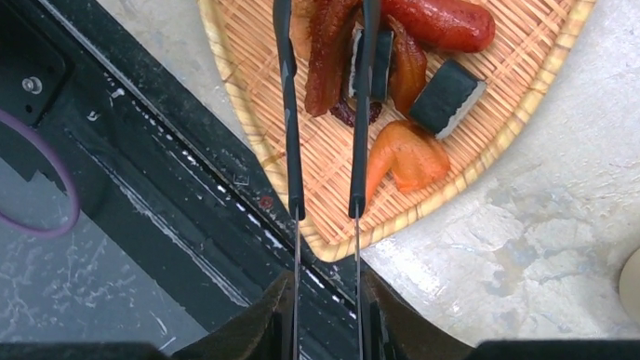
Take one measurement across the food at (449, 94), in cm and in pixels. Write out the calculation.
True size: about 3.6 cm
Endpoints: (425, 127), (467, 72)
Apparent size = sqrt((467 - 425)^2 + (127 - 72)^2) = 69 px
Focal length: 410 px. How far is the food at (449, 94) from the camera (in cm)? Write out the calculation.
Distance = focal length * true size / apparent size = 410 * 3.6 / 69 = 21.4 cm
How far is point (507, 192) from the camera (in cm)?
28.0
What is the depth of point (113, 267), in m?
0.359
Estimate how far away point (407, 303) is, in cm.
32.0
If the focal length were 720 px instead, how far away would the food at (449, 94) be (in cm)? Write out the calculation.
Distance = focal length * true size / apparent size = 720 * 3.6 / 69 = 37.6 cm
